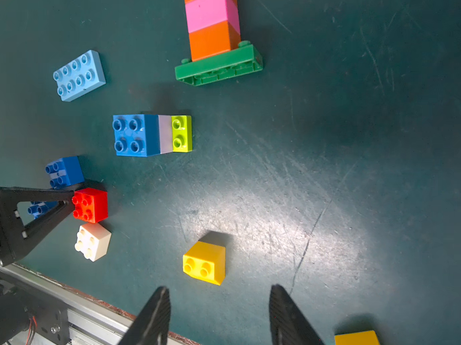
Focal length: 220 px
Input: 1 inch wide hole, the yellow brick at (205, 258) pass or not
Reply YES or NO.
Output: NO.
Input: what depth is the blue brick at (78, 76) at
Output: 9.6 inches from the camera.
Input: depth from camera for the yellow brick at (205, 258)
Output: I'd estimate 8.0 inches.
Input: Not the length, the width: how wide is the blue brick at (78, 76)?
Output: It measures about 1.4 inches.
